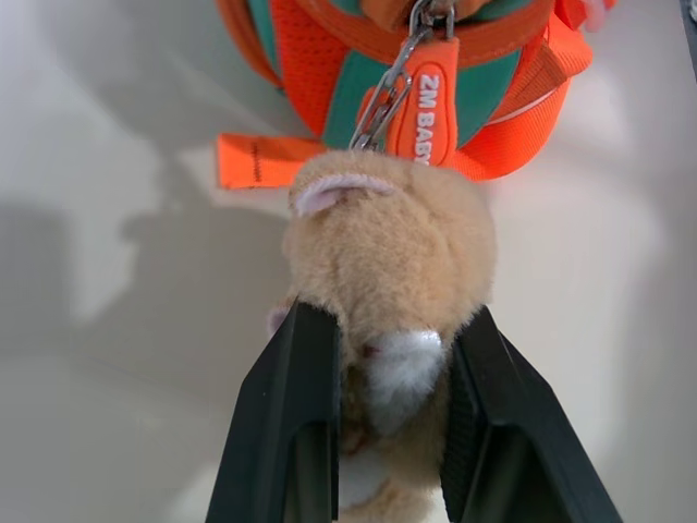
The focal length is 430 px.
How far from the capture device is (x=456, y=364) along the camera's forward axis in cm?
6.8

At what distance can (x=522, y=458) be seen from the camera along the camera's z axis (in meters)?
0.060

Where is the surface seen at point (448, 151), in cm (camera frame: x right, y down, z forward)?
(2.6, -2.9, 11.2)

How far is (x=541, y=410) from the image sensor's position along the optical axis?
6.3 cm

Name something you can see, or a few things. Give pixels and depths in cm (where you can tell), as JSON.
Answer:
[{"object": "short metal chain", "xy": [383, 92]}, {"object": "plush charm", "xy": [387, 256], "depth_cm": 7.1}]

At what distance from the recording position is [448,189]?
0.252 feet

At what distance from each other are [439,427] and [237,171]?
123mm

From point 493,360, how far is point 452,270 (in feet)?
0.051

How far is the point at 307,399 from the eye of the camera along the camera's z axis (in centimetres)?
6.2

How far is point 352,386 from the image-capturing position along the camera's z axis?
0.073m

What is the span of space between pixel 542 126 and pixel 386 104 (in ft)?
0.361

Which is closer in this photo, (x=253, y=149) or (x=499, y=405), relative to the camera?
(x=499, y=405)

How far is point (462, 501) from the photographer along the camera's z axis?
0.069m

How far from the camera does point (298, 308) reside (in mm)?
74

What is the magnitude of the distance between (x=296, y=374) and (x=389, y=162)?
4.0 centimetres

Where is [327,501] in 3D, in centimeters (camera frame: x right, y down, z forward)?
(-0.3, 3.8, 6.8)

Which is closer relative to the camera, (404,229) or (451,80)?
(404,229)

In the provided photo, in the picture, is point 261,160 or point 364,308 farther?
point 261,160
